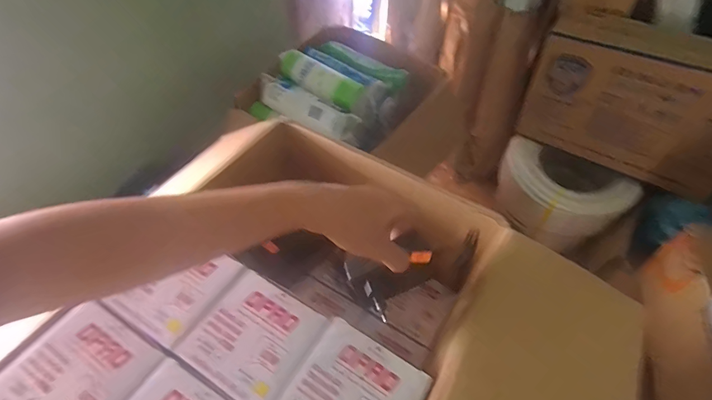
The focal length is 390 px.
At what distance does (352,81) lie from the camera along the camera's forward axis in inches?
40.40

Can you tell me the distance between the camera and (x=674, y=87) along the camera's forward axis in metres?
1.188

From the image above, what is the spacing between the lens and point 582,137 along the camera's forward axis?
1395 mm

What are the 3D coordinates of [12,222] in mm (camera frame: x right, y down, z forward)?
(-224, 15, 253)

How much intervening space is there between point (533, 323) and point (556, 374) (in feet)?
0.158

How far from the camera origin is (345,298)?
1.856 feet

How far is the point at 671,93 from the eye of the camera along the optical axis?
3.915ft

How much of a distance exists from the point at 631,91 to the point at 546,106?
25.4cm

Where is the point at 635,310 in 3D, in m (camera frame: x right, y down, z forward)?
(0.286, 0.113, 0.398)

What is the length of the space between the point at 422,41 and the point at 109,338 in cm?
227.0

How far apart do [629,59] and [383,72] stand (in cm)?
79.0

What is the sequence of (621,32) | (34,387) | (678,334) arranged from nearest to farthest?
1. (34,387)
2. (678,334)
3. (621,32)

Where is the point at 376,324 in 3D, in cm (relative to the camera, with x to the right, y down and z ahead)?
(3.0, 17.8, 55.8)

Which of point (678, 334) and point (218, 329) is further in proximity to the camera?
point (678, 334)

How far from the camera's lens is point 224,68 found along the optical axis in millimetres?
1220

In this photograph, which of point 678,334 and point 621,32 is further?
point 621,32

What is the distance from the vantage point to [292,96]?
102.0cm

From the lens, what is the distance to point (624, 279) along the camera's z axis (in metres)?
1.163

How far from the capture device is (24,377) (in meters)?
0.326

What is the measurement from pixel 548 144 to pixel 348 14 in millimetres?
1464

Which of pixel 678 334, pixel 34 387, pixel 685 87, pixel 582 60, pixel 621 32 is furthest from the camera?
pixel 621 32

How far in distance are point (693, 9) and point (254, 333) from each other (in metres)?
1.737

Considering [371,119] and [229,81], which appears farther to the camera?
[229,81]
